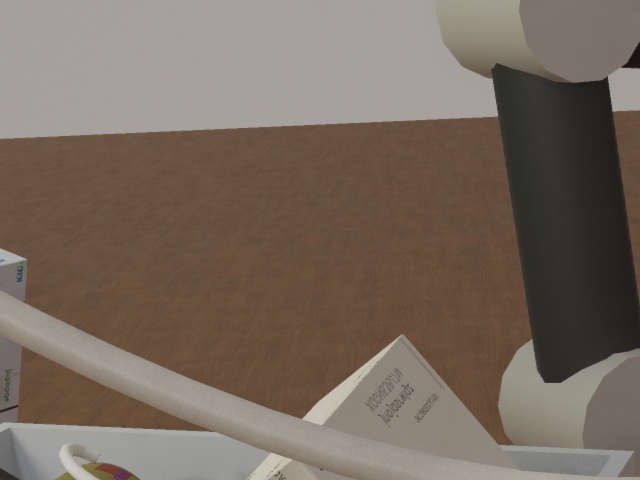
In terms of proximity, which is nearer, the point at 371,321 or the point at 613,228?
the point at 613,228

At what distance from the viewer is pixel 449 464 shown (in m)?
0.432

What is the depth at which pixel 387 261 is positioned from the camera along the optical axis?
8.906 feet

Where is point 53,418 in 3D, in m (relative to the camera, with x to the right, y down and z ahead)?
(-0.279, 0.187, 1.811)

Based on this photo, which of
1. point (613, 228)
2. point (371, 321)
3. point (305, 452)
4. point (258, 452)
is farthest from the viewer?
point (371, 321)

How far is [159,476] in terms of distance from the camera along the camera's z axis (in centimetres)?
105.6

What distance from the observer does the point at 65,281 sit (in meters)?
2.678

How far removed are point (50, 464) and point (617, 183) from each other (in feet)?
1.519

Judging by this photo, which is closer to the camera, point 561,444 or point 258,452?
point 258,452

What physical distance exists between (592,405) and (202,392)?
83.3 centimetres

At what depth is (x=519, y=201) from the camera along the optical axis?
4.166 feet

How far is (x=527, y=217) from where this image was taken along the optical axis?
126.7 cm

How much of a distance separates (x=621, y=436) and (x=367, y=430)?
49.2 cm

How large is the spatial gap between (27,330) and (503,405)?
3.009ft

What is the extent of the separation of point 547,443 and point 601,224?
6.80 inches

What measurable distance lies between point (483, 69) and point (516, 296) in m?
1.112

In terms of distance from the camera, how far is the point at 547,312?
4.187ft

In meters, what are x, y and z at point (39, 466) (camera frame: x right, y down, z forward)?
(-0.176, 0.142, 1.084)

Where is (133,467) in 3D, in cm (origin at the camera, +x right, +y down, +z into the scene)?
(-11.4, 14.0, 106.2)

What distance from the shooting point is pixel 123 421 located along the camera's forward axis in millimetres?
1784

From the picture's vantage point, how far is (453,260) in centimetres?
269.2

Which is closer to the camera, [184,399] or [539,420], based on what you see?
[184,399]

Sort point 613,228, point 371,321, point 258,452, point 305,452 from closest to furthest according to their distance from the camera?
point 305,452 < point 258,452 < point 613,228 < point 371,321
